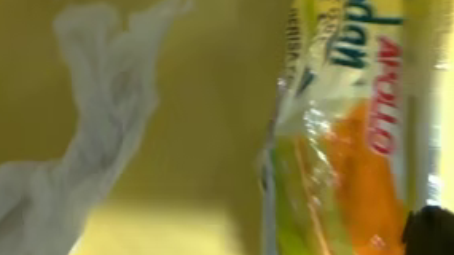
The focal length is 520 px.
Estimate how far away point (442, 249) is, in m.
0.084
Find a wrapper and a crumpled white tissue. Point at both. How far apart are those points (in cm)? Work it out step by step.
Wrapper: pixel (363, 99), depth ≈ 13.7 cm
Crumpled white tissue: pixel (62, 171), depth ≈ 14.2 cm
Difference in the image plane ≈ 8.3 cm
Depth difference = 14.2 - 13.7 = 0.5 cm
Straight-line distance = √(difference in the image plane² + depth difference²) = √(8.3² + 0.5²) = 8.3 cm
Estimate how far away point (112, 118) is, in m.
0.148
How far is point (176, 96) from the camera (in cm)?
15.4
